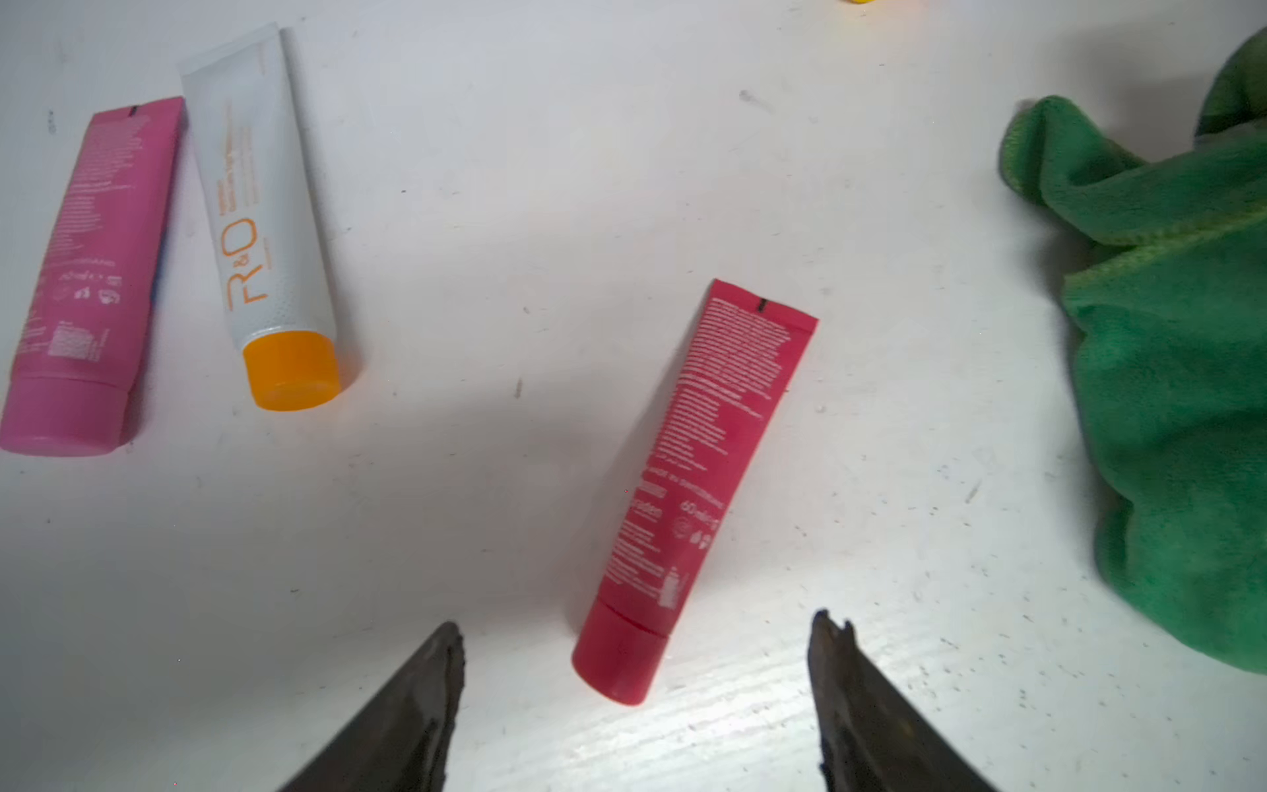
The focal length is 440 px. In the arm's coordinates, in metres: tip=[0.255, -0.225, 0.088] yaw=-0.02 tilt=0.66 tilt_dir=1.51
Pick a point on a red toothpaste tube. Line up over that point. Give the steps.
Red toothpaste tube: pixel (749, 339)
Spot straight below the gripper: (627, 581)
Error right in the image ≈ 0.050 m
Error up in the image ≈ 0.083 m
Image right, in the arm's axes = (cos(yaw), sin(yaw)) = (cos(-0.02), sin(-0.02)) = (1.000, -0.020)
Image up, in the arm's axes = (-sin(yaw), cos(yaw)) = (0.020, 1.000)
Move = error right × image right + error up × image up = 0.050 × (1.000, -0.020) + 0.083 × (0.020, 1.000) = (0.052, 0.082) m
New position = tip + move = (0.255, -0.225) + (0.052, 0.082) = (0.307, -0.143) m
Length of the move = √(0.052² + 0.082²) = 0.097 m
Already lined up (within 0.02 m)? 0.097 ≥ 0.02, so no
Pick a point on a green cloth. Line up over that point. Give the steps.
Green cloth: pixel (1137, 386)
Spot straight below the gripper: (627, 581)
Error right in the image ≈ 0.193 m
Error up in the image ≈ 0.063 m
Image right, in the arm's axes = (cos(yaw), sin(yaw)) = (cos(-0.02), sin(-0.02)) = (1.000, -0.020)
Image up, in the arm's axes = (-sin(yaw), cos(yaw)) = (0.020, 1.000)
Move = error right × image right + error up × image up = 0.193 × (1.000, -0.020) + 0.063 × (0.020, 1.000) = (0.194, 0.059) m
New position = tip + move = (0.255, -0.225) + (0.194, 0.059) = (0.449, -0.166) m
Length of the move = √(0.194² + 0.059²) = 0.203 m
Already lined up (within 0.02 m)? 0.203 ≥ 0.02, so no
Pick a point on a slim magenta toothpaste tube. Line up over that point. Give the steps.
Slim magenta toothpaste tube: pixel (121, 235)
Spot straight below the gripper: (627, 581)
Error right in the image ≈ -0.207 m
Error up in the image ≈ 0.126 m
Image right, in the arm's axes = (cos(yaw), sin(yaw)) = (cos(-0.02), sin(-0.02)) = (1.000, -0.020)
Image up, in the arm's axes = (-sin(yaw), cos(yaw)) = (0.020, 1.000)
Move = error right × image right + error up × image up = -0.207 × (1.000, -0.020) + 0.126 × (0.020, 1.000) = (-0.204, 0.130) m
New position = tip + move = (0.255, -0.225) + (-0.204, 0.130) = (0.051, -0.095) m
Length of the move = √((-0.204)² + 0.130²) = 0.242 m
Already lined up (within 0.02 m)? 0.242 ≥ 0.02, so no
